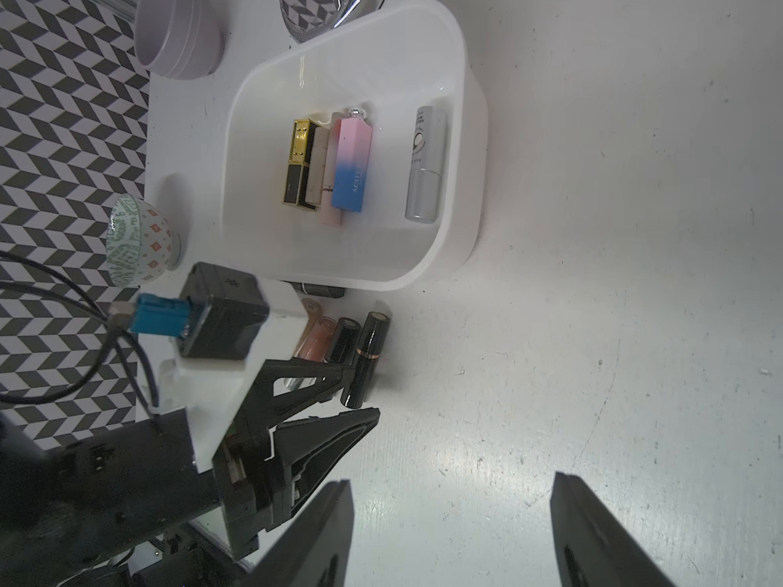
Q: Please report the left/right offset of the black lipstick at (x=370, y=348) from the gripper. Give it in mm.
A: left by 50 millimeters
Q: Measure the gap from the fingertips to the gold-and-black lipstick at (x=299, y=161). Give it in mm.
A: 305 millimeters
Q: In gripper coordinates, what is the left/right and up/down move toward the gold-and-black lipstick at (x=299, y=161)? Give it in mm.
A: left by 125 millimeters / up by 55 millimeters
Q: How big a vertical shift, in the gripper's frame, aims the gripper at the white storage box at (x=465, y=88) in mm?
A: up by 102 millimeters
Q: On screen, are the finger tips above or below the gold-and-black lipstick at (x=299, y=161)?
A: below
